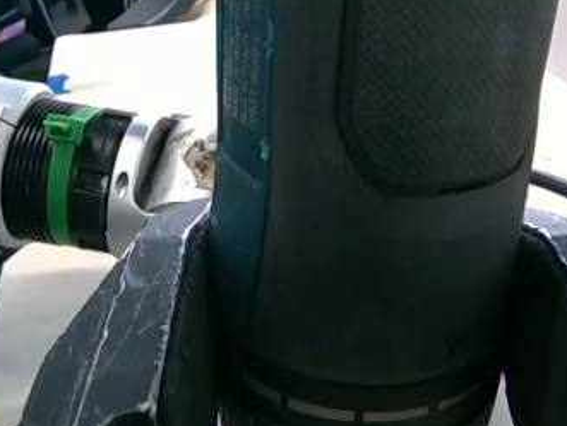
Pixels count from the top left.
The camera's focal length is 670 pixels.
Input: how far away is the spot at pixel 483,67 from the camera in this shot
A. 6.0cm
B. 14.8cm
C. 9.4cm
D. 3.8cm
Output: A
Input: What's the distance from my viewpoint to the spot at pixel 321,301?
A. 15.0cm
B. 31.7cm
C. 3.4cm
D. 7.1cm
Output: D
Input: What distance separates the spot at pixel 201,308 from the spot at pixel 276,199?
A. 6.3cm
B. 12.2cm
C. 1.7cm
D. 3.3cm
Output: C
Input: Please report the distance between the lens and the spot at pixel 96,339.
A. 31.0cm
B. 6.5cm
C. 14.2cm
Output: B
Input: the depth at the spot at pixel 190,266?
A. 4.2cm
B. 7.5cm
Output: B
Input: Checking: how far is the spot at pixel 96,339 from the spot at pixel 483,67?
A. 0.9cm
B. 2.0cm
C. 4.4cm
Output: C
